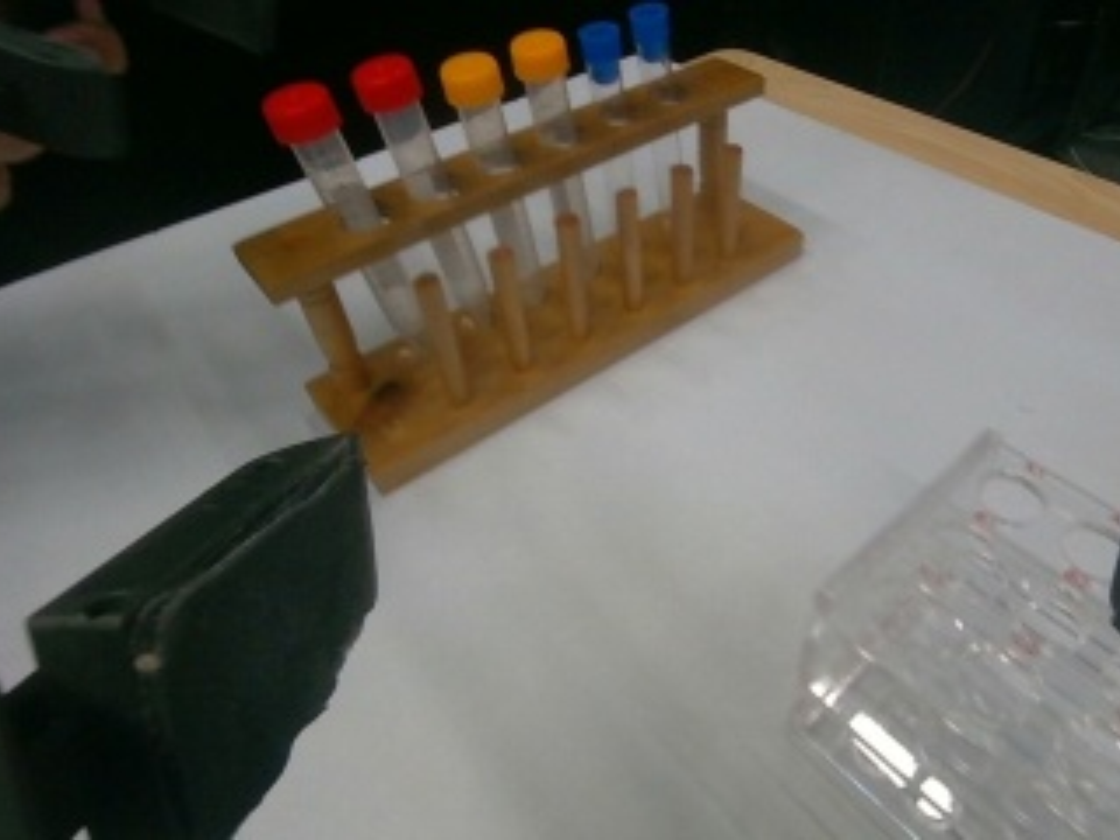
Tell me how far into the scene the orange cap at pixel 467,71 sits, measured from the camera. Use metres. Approx. 0.270 metres.
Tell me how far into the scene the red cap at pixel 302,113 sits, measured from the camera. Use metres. Approx. 0.240 metres.
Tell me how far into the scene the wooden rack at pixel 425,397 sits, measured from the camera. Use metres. Approx. 0.312 metres.
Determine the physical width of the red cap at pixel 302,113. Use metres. Approx. 0.021 metres.
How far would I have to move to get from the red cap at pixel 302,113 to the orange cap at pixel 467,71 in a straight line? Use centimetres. Approx. 6.0 centimetres.
